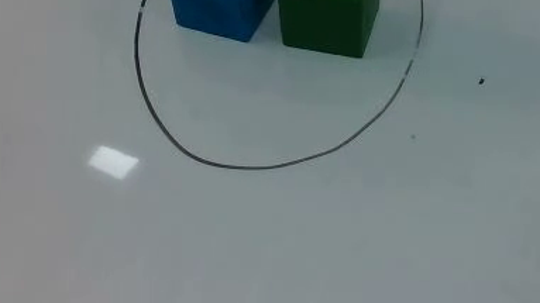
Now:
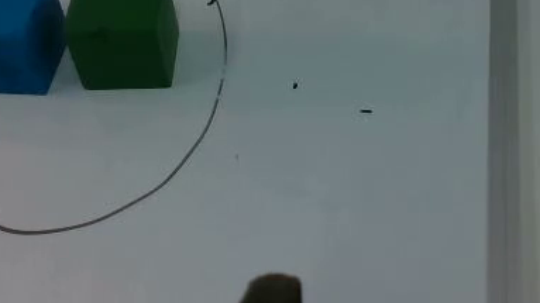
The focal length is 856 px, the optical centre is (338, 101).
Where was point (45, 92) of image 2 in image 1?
[247, 40]
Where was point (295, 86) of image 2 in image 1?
[481, 82]
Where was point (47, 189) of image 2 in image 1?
[234, 129]
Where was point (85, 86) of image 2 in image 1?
[284, 42]
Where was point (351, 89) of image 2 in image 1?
[537, 96]
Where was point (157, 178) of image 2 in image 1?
[334, 140]
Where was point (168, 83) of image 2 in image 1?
[360, 54]
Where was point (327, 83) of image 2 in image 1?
[514, 85]
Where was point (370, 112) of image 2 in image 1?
out of view
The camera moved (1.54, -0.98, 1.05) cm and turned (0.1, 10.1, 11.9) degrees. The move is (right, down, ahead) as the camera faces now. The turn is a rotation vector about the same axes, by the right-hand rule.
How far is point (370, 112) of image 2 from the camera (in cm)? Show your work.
Same point in image 1: out of view, so can't triangulate
Depth ≈ 48.1 cm
